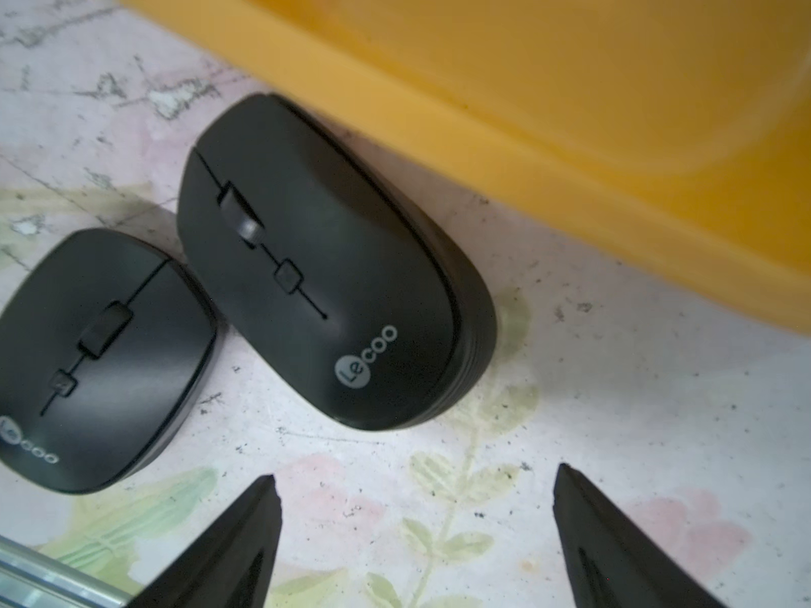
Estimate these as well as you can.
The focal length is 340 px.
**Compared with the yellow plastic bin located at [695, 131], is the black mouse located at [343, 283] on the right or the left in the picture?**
Left

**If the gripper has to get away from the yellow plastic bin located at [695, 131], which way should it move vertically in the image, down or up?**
Down

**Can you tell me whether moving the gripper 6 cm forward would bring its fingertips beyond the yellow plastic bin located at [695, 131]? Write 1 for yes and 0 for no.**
1

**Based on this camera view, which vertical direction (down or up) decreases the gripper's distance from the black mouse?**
Up

